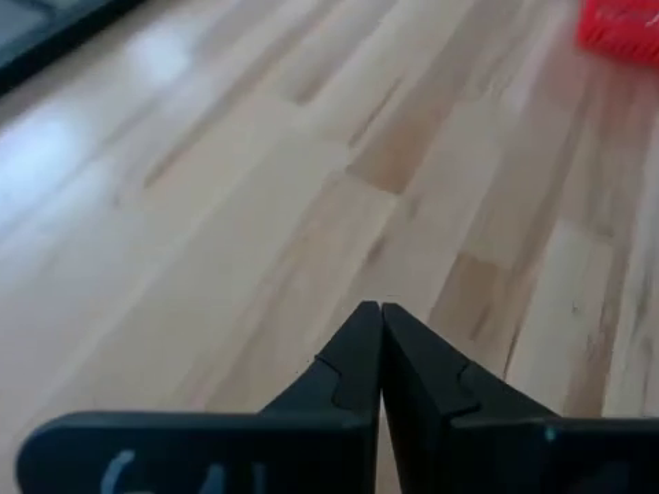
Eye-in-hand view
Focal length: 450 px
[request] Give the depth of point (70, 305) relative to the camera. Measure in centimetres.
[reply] Maybe 22.6 cm.
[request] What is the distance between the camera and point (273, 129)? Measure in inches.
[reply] Roughly 11.8 in from the viewpoint.
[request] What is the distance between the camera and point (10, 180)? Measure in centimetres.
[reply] I'd estimate 27.2 cm.
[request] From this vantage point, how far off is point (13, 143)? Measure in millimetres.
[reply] Maybe 290 mm.
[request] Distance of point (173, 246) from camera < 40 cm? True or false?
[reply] True.
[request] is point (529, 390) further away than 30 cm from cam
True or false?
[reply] False.
